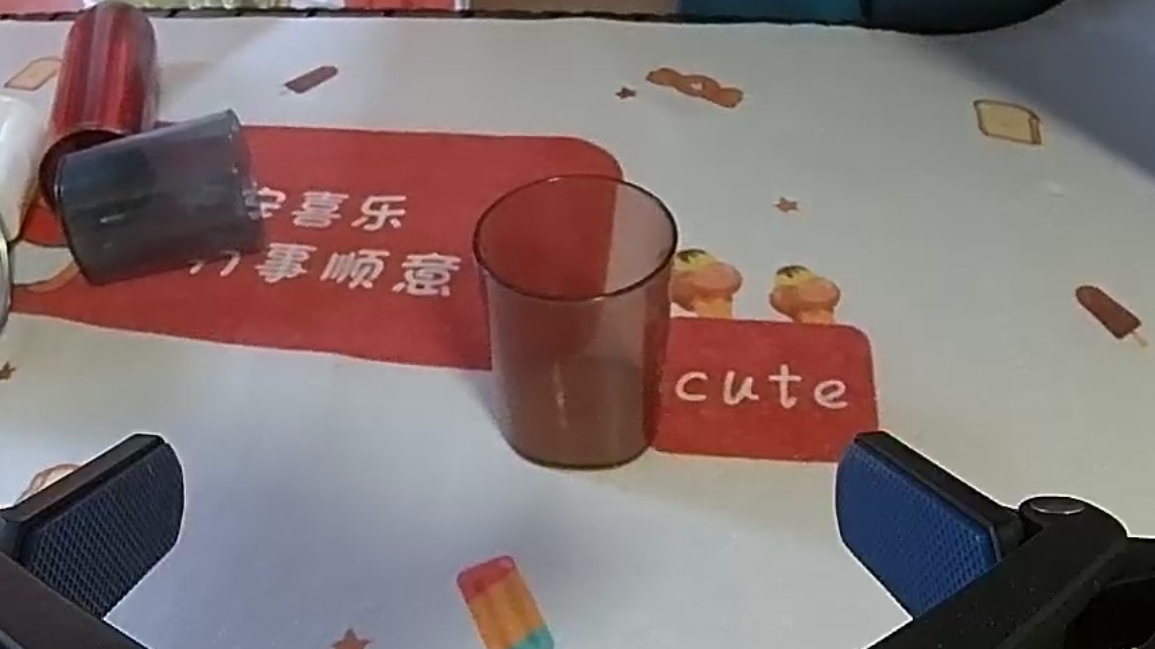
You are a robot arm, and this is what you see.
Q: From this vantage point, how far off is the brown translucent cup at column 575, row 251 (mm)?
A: Relative to the camera, the brown translucent cup at column 575, row 251 sits at a depth of 360 mm.
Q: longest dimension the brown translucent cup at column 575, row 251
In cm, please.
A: The span of the brown translucent cup at column 575, row 251 along its longest direction is 10.7 cm.
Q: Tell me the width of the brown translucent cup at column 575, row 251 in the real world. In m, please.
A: The span of the brown translucent cup at column 575, row 251 from edge to edge is 0.059 m.
